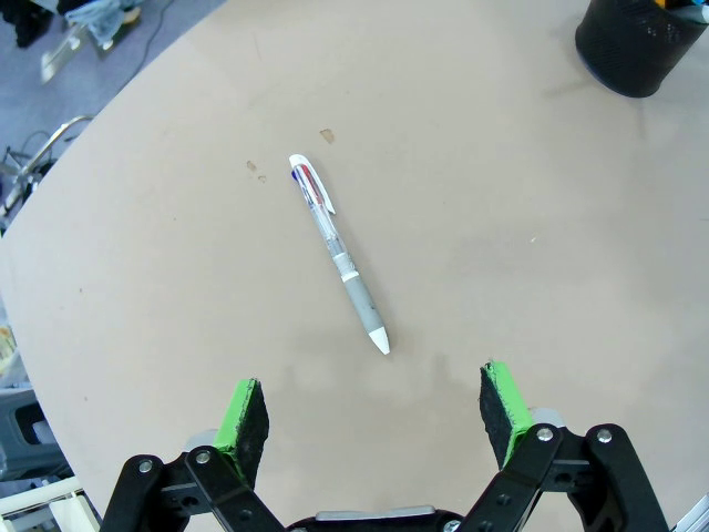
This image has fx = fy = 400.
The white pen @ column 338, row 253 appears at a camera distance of 24.7 cm.
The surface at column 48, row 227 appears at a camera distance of 30.7 cm.
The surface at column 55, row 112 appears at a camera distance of 146.4 cm.
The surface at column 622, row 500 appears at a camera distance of 6.5 cm.
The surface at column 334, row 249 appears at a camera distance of 24.8 cm.
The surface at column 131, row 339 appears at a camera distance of 27.7 cm.
